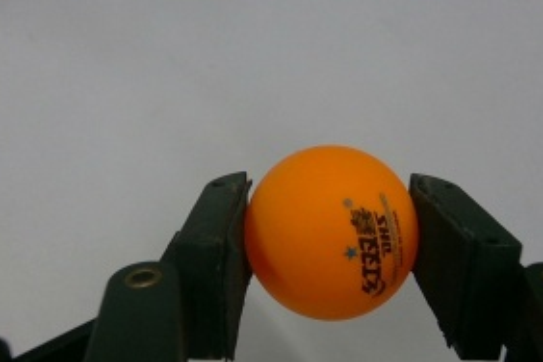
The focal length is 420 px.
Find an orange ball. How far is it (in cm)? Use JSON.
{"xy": [330, 226], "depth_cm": 7.3}
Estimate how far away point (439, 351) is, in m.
0.164
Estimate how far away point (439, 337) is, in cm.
16.6
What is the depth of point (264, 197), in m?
0.083
